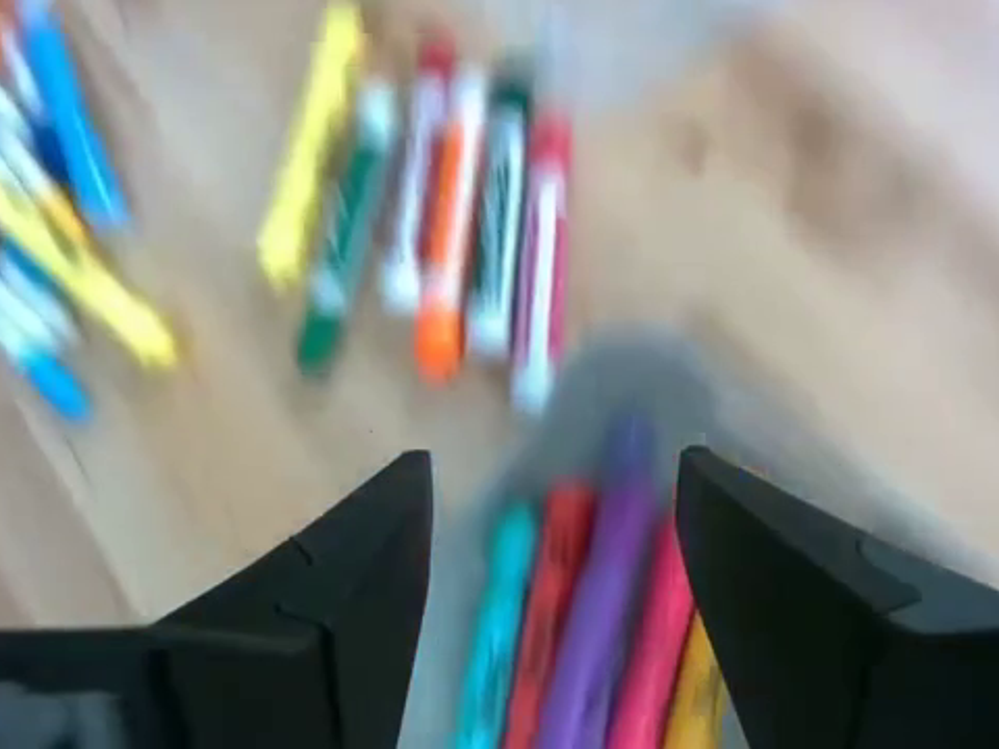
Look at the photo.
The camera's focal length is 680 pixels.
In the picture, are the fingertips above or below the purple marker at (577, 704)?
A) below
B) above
B) above
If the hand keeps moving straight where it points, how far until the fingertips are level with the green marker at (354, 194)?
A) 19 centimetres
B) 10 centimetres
A) 19 centimetres
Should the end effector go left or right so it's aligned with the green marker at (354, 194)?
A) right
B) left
B) left
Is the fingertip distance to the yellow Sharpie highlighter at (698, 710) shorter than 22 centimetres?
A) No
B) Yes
B) Yes
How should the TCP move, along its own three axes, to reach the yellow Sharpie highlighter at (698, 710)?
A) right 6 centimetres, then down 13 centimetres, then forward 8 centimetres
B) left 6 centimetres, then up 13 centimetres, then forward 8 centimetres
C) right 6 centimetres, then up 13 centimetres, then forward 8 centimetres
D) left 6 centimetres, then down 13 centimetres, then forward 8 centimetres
A) right 6 centimetres, then down 13 centimetres, then forward 8 centimetres
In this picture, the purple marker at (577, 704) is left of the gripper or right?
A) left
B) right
B) right
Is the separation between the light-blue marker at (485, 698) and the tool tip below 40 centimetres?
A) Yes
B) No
A) Yes
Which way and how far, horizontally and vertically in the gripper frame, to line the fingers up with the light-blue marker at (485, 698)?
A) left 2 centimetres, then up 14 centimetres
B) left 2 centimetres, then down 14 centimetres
B) left 2 centimetres, then down 14 centimetres
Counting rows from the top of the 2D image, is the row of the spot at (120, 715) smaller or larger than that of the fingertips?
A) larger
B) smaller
A) larger
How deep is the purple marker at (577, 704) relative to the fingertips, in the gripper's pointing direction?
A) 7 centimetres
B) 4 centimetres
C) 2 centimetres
A) 7 centimetres
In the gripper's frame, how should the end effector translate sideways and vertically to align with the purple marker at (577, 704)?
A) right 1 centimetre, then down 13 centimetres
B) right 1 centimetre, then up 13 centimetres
A) right 1 centimetre, then down 13 centimetres
